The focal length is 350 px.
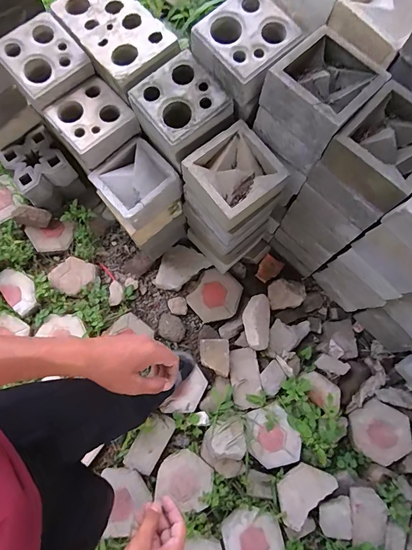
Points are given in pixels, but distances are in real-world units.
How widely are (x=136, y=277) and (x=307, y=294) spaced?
2.250 feet

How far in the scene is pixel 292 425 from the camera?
47.31 inches

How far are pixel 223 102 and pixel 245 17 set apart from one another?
202mm

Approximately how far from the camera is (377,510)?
1136 millimetres

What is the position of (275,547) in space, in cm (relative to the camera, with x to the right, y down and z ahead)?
(23.7, 92.4, 118.8)

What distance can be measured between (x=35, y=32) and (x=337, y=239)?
104.9cm

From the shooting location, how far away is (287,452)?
3.985 feet

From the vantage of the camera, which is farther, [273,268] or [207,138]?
[273,268]

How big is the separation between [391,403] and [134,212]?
43.33 inches

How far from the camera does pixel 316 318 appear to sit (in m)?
1.37

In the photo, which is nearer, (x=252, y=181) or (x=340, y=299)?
(x=252, y=181)

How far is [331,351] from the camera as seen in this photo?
1.34 meters

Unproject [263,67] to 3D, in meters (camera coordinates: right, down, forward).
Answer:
(0.136, -0.492, 0.829)

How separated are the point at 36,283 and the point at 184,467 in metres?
0.86

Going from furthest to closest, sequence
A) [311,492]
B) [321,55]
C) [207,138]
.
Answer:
[311,492], [207,138], [321,55]

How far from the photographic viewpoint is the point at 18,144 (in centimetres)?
131.1

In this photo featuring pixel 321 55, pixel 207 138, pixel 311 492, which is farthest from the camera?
pixel 311 492

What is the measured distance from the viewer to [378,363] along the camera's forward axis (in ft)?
4.37

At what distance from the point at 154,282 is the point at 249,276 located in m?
0.37

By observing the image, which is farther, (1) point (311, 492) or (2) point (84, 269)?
(2) point (84, 269)

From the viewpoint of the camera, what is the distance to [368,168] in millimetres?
757

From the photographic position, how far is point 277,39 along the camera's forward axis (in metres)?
0.85

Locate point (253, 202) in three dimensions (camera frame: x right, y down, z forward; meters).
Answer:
(0.121, -0.185, 0.893)
